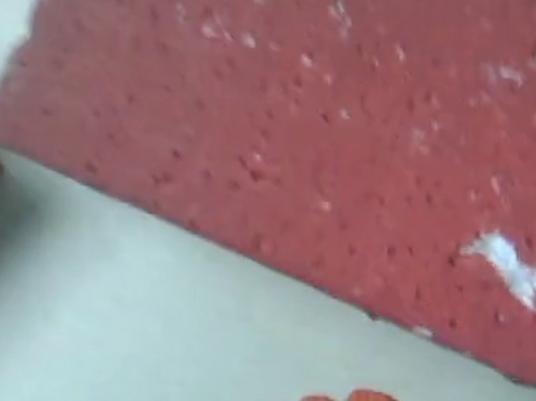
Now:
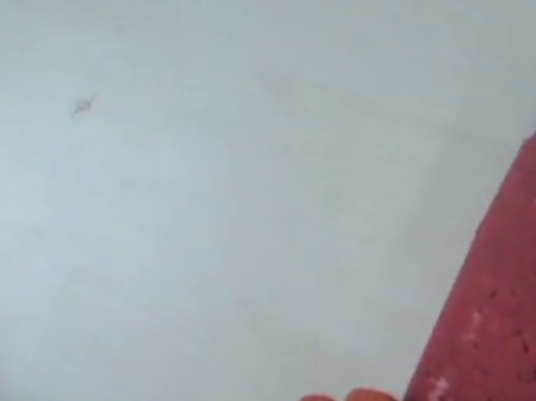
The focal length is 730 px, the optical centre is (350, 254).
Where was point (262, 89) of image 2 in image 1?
out of view
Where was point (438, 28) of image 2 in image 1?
out of view
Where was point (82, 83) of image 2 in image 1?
out of view
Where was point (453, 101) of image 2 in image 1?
out of view
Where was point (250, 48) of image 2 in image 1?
out of view
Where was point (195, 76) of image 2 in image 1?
out of view
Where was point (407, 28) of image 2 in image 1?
out of view
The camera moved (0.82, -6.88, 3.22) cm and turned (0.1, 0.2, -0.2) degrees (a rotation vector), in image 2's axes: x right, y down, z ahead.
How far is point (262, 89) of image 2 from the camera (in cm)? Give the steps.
Same point in image 1: out of view, so can't triangulate
Depth by eye ≈ 17.5 cm
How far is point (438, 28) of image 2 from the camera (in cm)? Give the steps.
Same point in image 1: out of view, so can't triangulate
Depth by eye ≈ 17.3 cm
